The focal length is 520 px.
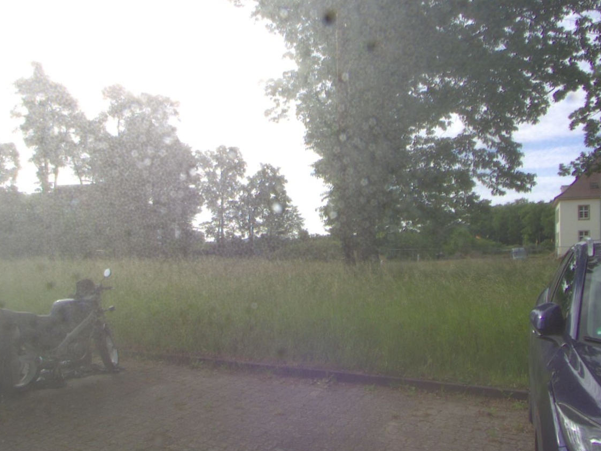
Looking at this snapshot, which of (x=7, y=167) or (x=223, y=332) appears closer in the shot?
(x=223, y=332)

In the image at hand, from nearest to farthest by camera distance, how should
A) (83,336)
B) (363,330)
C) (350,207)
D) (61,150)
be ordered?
(83,336) < (363,330) < (350,207) < (61,150)

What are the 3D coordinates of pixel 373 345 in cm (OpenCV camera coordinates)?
(90, 146, 672)

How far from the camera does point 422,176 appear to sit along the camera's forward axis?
85.6 ft

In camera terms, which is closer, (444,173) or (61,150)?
(444,173)

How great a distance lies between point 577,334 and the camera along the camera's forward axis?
2.81 meters

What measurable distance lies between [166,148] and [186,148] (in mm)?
2037

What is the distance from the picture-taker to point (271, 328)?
733cm

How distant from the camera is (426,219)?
26.1 meters

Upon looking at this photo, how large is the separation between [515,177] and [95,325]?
960 inches

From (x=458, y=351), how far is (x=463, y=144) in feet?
73.9

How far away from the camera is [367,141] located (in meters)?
21.2

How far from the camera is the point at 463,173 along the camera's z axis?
1168 inches

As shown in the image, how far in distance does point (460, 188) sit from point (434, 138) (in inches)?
128

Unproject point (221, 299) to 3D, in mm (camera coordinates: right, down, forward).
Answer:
(-1229, 1102, 7994)

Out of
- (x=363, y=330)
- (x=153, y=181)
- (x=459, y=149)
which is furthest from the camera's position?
(x=153, y=181)

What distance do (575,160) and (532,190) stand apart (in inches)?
891

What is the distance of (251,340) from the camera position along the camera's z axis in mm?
7098

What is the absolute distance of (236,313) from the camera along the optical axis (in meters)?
7.72

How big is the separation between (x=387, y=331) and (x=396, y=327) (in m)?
0.40

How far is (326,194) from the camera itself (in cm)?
2994

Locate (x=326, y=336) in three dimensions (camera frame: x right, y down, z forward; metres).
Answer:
(0.35, 1.47, 7.24)

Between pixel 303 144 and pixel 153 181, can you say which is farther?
pixel 153 181
